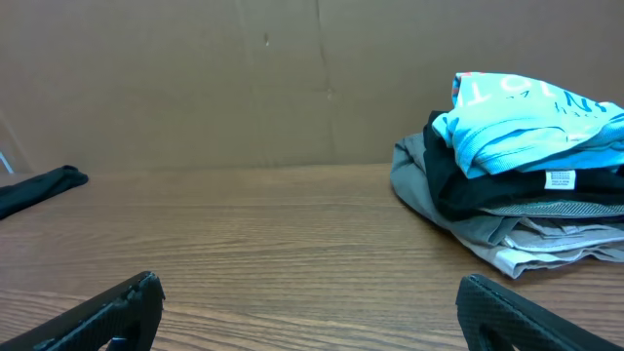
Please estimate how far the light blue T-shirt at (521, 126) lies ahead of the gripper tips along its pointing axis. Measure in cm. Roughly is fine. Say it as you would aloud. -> Twenty-four centimetres.
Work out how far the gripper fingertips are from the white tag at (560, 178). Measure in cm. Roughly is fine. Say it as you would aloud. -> Thirty-two centimetres.
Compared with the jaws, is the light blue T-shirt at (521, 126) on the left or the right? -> Right.
